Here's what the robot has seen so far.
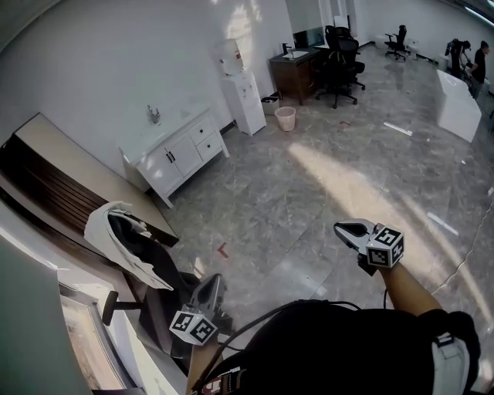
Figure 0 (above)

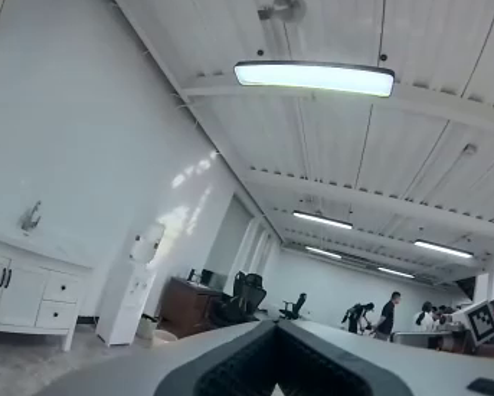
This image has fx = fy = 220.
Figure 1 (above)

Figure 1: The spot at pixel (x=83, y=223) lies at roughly 1.9 meters from the camera.
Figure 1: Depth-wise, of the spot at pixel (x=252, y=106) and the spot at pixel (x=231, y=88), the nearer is the spot at pixel (x=231, y=88).
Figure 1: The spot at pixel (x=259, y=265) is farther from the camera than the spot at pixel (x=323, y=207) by 0.8 meters.
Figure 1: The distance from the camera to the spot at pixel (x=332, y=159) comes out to 2.8 meters.
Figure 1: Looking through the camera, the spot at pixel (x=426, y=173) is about 2.2 meters away.
